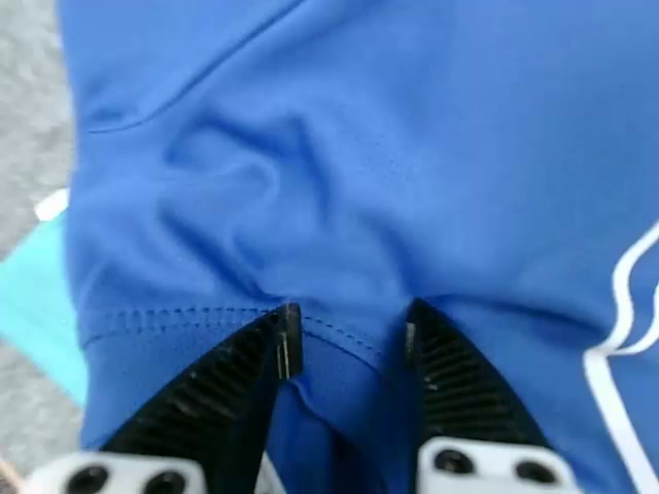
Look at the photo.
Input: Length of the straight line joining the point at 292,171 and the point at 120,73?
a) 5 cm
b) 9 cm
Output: a
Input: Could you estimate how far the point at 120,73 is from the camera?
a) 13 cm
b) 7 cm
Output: a
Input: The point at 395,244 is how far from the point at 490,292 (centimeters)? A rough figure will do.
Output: 3 cm
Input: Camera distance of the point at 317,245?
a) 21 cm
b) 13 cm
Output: b
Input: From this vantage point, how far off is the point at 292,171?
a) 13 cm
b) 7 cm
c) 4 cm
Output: a
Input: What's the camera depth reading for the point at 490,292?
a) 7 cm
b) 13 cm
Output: b
